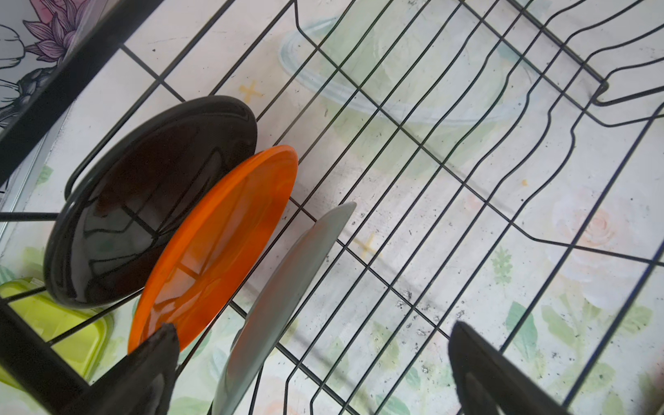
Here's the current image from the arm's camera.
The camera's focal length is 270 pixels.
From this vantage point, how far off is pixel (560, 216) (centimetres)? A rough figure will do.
30 centimetres
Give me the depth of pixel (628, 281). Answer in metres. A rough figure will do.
0.31 metres
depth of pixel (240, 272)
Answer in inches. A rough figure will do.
9 inches
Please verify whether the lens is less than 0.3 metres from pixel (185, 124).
yes
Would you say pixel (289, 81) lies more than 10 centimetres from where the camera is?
yes
